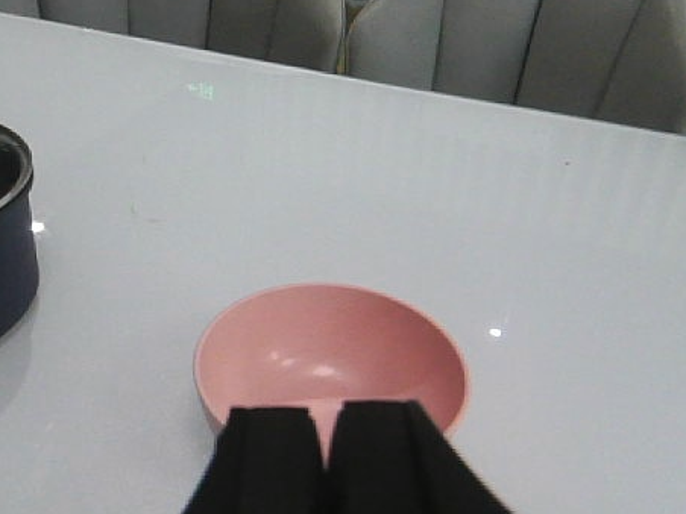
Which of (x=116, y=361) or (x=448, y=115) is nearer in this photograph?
(x=116, y=361)

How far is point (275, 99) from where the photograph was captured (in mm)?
813

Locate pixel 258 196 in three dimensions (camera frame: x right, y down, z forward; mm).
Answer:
(-71, -51, 626)

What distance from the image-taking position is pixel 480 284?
547mm

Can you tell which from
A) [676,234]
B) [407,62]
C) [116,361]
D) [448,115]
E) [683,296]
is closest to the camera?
[116,361]

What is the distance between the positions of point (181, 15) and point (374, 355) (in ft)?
3.051

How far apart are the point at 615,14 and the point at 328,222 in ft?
2.126

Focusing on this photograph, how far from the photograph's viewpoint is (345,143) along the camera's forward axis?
0.730 metres

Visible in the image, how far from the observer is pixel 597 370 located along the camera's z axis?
0.478 m

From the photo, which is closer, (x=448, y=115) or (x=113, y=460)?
(x=113, y=460)

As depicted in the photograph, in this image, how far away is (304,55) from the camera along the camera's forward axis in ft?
3.592

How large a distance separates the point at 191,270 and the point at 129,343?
0.087m

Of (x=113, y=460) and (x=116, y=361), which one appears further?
(x=116, y=361)

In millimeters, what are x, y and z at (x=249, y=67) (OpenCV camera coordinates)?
(-111, -226, 888)

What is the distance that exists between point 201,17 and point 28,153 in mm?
810

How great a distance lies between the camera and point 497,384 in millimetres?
457

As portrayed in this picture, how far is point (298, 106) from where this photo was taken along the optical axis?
0.798 m

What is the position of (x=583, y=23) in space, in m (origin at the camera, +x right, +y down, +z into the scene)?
(0.332, -0.323, 1.058)

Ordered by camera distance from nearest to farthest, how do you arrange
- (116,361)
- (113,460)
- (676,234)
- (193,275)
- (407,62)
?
(113,460) → (116,361) → (193,275) → (676,234) → (407,62)

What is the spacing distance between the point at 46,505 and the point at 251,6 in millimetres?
951

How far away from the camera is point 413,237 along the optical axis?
59.3cm

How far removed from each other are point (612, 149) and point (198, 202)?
0.429m

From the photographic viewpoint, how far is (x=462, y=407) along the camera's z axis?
0.346 metres
